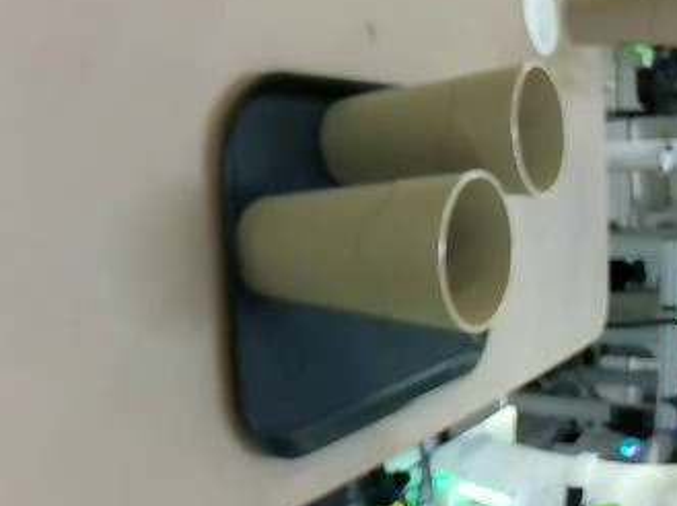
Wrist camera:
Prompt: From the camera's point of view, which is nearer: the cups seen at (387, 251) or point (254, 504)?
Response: the cups seen at (387, 251)

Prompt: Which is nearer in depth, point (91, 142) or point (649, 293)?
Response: point (91, 142)

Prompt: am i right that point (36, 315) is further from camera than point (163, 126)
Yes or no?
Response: no

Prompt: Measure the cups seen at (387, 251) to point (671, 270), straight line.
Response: approx. 232.4 cm

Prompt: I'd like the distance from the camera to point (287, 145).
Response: approx. 50.9 cm

